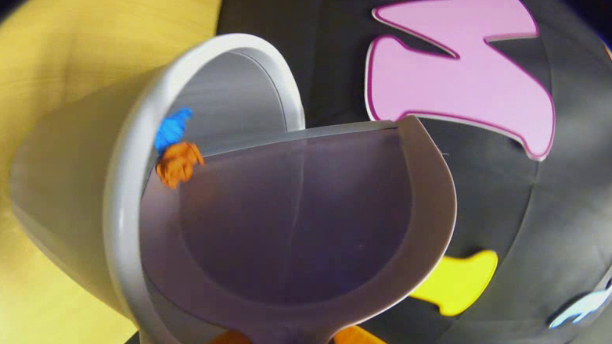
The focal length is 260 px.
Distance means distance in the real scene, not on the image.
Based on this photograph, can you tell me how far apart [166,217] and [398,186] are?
0.163 m

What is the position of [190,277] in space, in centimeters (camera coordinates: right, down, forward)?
(-7.3, 7.4, 13.1)

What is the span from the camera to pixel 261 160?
17.8 cm

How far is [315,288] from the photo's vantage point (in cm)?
13.4

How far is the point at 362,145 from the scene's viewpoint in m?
0.175

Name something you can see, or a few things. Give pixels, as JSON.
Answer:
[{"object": "pale lilac dustpan", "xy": [299, 225]}, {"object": "blue paper scrap", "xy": [173, 128]}, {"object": "white garbage bin", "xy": [127, 178]}, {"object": "orange scrap", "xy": [179, 163]}]

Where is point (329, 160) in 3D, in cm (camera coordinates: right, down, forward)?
(1.6, -0.9, 17.2)

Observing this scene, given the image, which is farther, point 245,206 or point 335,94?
point 335,94

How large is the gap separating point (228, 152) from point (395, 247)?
0.141 m

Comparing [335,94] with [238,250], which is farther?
[335,94]

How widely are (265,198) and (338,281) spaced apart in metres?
0.078

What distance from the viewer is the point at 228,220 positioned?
16.2 centimetres

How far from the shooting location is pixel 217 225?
160mm

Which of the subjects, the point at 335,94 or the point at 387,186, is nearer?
the point at 387,186

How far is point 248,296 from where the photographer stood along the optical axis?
0.134 m

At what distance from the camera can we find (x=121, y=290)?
0.227ft

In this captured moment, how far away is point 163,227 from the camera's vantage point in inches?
5.83
